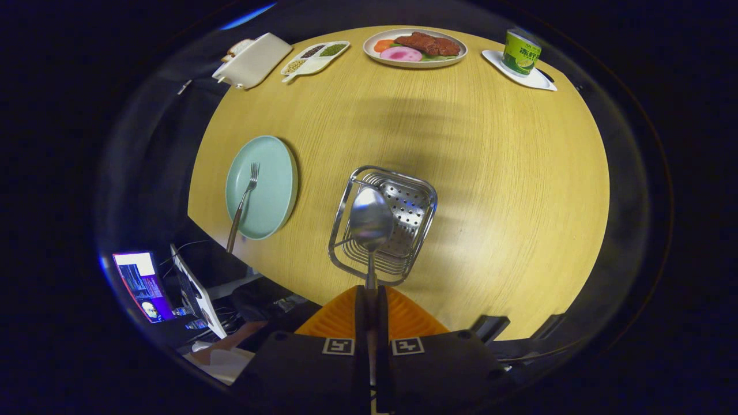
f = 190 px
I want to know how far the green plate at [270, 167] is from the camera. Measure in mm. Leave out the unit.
296

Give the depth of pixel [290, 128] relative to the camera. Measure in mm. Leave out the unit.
291

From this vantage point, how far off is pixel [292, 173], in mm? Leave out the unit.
267

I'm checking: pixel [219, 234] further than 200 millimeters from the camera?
Yes.

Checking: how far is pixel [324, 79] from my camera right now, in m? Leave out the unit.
0.270

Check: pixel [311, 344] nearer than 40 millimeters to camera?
No.

